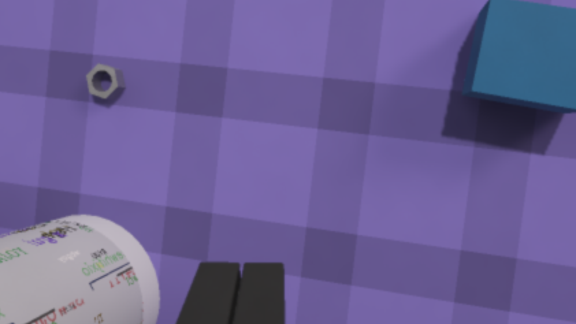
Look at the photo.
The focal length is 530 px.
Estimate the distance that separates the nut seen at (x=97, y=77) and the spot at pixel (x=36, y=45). 3.4 cm
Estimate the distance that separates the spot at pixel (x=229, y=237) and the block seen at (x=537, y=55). 13.3 cm
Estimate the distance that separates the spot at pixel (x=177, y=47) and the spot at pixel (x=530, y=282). 16.5 cm
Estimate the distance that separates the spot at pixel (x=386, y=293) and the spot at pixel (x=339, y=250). 2.4 cm
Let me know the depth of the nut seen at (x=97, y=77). 22.3 cm
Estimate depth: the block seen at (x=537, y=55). 16.7 cm
